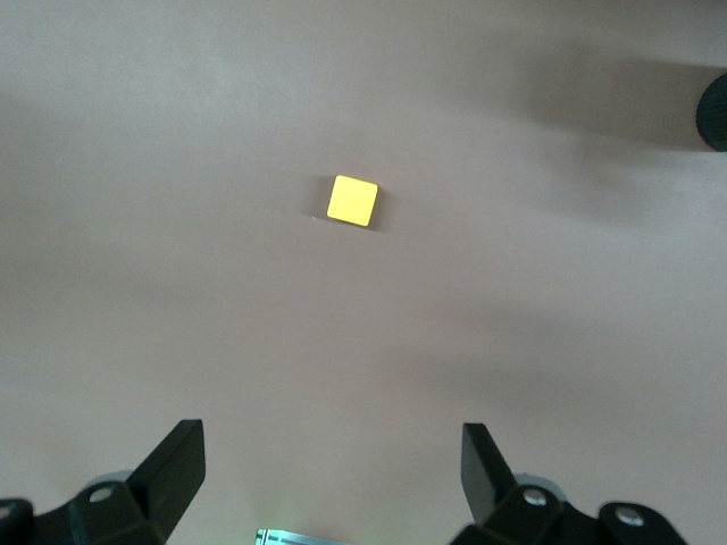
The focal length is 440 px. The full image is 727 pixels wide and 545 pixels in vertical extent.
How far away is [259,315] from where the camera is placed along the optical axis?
1.943ft

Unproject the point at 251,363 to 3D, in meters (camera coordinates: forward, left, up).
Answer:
(0.608, 0.159, -0.124)

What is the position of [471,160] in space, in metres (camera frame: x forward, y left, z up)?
(0.544, -0.131, 0.141)

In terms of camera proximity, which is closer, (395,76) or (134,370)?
(395,76)

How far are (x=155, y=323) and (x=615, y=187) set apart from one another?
2.060ft

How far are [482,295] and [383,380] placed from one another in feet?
0.585

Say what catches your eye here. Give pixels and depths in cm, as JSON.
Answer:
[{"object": "block", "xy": [353, 201], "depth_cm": 51.2}]

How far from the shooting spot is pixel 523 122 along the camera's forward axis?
0.533 metres

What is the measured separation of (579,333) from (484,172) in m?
0.254

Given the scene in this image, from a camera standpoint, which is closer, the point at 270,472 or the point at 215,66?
the point at 215,66

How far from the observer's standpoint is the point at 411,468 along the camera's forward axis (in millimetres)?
638

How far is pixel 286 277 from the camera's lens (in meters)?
0.581

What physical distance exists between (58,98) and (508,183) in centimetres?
56.7

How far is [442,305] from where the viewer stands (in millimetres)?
585

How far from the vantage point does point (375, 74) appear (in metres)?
0.525

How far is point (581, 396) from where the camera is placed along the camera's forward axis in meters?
0.609

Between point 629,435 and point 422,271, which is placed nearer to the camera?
point 422,271

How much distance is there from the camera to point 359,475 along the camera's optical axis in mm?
643
